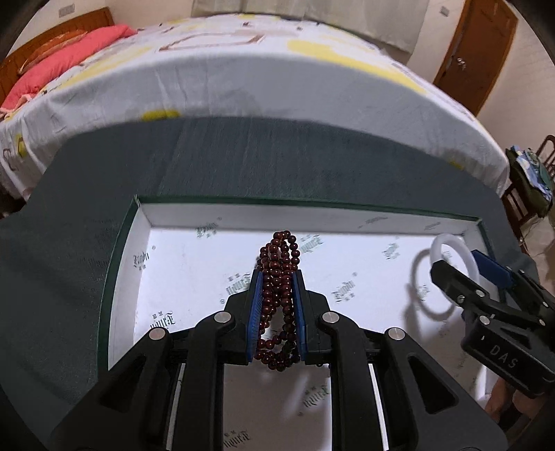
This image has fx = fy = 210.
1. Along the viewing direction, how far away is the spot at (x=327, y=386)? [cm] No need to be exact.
10
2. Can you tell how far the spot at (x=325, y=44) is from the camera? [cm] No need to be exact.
35
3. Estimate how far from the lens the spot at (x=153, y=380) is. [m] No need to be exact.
0.04
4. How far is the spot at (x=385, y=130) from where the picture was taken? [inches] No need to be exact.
11
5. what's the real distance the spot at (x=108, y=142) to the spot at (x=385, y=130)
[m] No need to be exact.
0.42
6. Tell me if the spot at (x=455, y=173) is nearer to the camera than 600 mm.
Yes.
